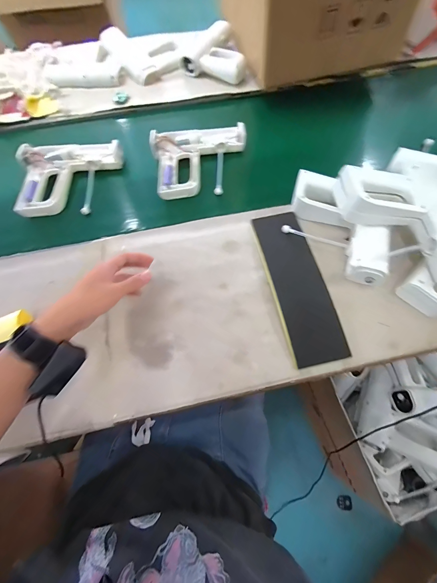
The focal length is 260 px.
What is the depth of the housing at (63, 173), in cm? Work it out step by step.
Endpoints: (15, 158), (123, 153)
Physical size ≈ 23.9 cm
Size in the image = sqrt((123 - 15)^2 + (158 - 153)^2) = 108 px
Depth = focal length * physical size / size in the image = 260 * 23.9 / 108 = 57.5 cm
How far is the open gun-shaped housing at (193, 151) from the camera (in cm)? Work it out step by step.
Endpoints: (149, 144), (245, 144)
Physical size ≈ 21.9 cm
Size in the image = 245 - 149 = 96 px
Depth = focal length * physical size / size in the image = 260 * 21.9 / 96 = 59.3 cm
